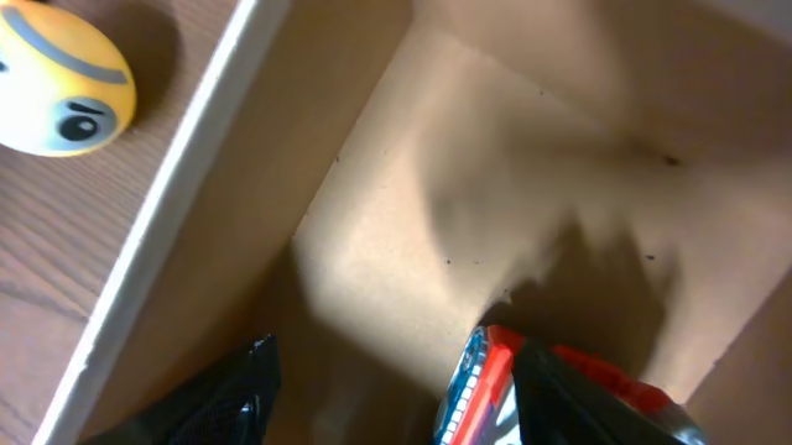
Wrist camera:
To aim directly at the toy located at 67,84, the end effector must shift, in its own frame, up.
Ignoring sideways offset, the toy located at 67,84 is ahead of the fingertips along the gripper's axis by 0.081 m.
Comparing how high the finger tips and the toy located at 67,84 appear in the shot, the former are lower.
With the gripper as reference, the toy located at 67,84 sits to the left.
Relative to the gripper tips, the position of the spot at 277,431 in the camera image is lower.
